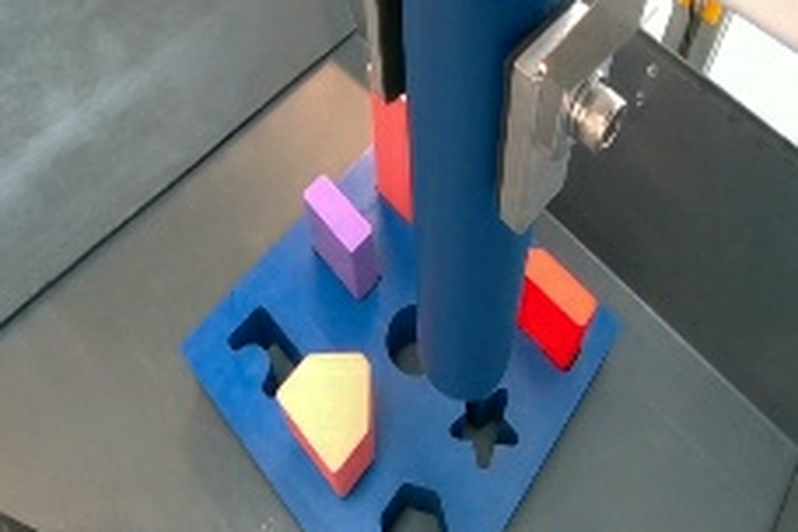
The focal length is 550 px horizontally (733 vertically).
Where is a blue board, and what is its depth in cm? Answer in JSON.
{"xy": [418, 463], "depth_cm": 35.6}
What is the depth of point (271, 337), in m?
0.432
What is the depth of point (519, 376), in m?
0.384
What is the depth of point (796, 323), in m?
0.385
